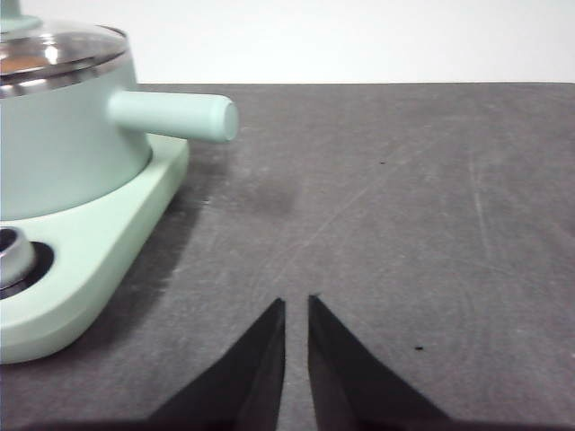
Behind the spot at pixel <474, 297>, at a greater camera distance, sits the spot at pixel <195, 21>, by 376 millimetres.
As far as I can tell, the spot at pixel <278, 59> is 681 millimetres from the camera.
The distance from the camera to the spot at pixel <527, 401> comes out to 220 millimetres.
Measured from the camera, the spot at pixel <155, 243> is 335 millimetres away.
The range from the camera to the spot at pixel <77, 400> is 223 millimetres.
